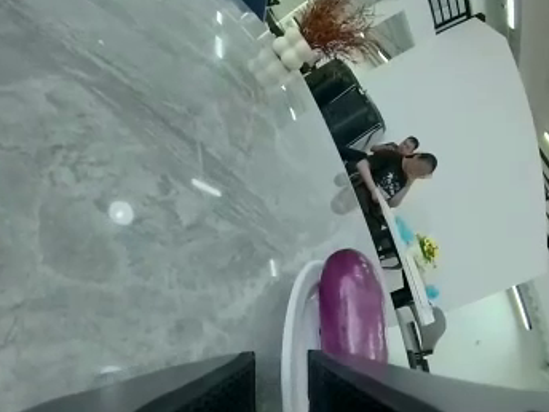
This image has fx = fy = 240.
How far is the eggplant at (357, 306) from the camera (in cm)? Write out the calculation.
Actual size ≈ 4.6 cm
Endpoints: (320, 308), (384, 305)
Size in the image = √((384 - 320)² + (308 - 305)²) = 64 px
Distance from the camera = focal length × actual size / size in the image = 240 × 4.6 / 64 = 17.2 cm
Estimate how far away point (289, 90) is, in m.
0.476
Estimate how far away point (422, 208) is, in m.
2.745
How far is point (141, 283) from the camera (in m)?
0.089
